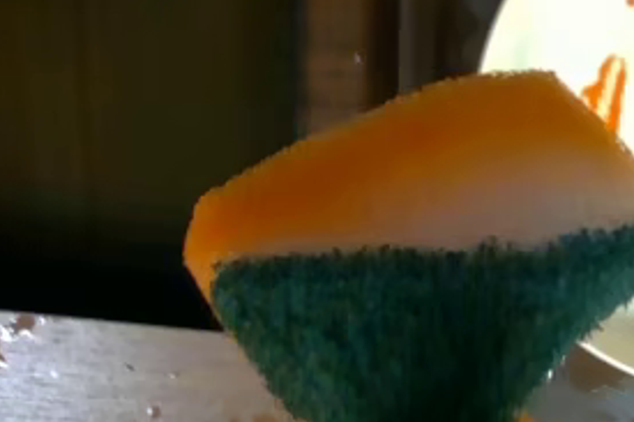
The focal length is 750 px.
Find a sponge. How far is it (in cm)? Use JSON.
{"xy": [429, 245], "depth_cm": 6.7}
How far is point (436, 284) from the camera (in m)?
0.07
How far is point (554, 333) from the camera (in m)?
0.07
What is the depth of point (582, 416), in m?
0.29
